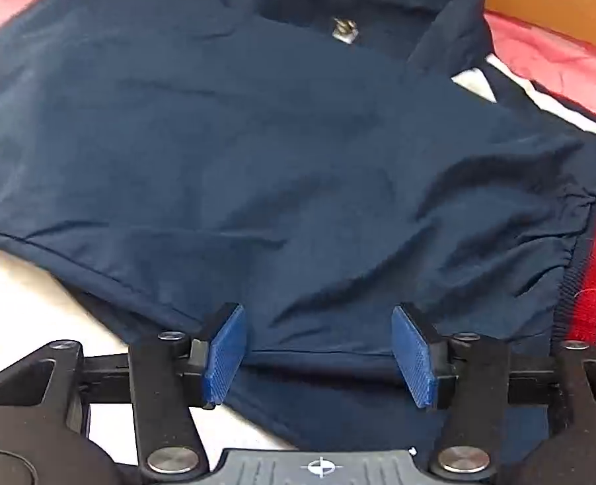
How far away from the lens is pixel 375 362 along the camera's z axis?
16.2cm

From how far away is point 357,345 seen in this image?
0.552 ft

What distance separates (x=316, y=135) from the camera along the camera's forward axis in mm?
220

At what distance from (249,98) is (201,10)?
3.63 inches

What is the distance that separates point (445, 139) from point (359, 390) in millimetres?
119

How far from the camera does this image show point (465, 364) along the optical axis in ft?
0.28

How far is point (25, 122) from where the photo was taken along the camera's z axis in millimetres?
216

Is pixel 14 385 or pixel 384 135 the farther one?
pixel 384 135

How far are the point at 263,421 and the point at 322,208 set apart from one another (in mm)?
88

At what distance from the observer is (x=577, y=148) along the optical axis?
0.20 m

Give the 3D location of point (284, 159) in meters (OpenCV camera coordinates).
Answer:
(-0.006, -0.036, 0.212)

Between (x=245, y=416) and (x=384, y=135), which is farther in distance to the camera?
(x=384, y=135)

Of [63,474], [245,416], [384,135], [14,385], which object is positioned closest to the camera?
[63,474]

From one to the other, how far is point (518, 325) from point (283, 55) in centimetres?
17.9

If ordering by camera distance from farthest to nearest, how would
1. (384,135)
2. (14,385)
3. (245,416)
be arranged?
(384,135), (245,416), (14,385)

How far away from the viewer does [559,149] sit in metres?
0.20

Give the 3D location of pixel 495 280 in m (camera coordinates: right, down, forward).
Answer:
(0.075, 0.016, 0.178)

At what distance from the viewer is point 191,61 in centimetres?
24.6

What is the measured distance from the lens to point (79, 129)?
21.4cm

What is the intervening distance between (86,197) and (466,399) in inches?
6.79

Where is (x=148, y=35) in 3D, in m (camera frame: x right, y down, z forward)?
(-0.087, -0.117, 0.256)

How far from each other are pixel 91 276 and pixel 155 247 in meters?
0.03

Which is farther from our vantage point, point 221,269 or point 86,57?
point 86,57
